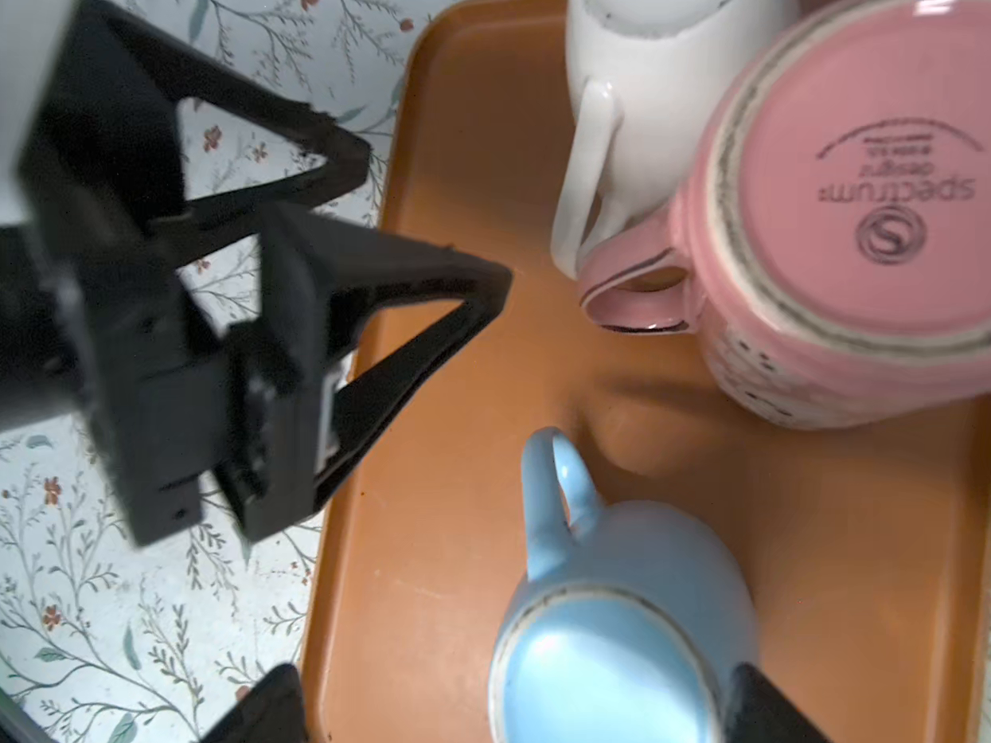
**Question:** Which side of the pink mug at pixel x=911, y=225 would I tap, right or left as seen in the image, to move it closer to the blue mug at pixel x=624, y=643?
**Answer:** right

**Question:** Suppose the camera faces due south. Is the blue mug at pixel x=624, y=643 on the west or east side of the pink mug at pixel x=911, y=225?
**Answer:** east

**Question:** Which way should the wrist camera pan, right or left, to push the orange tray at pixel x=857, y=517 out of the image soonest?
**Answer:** left

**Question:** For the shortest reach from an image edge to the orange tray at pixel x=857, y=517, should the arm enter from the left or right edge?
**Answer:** right

